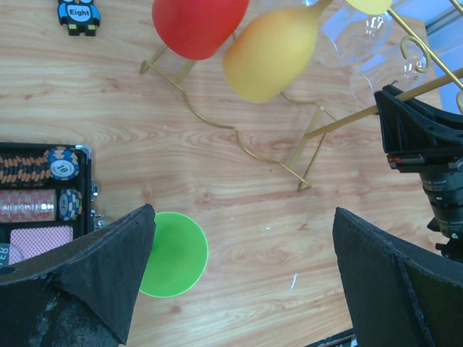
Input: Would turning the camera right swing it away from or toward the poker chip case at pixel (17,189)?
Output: Away from.
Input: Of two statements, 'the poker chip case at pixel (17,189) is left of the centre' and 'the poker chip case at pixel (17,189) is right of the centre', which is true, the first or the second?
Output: The first.
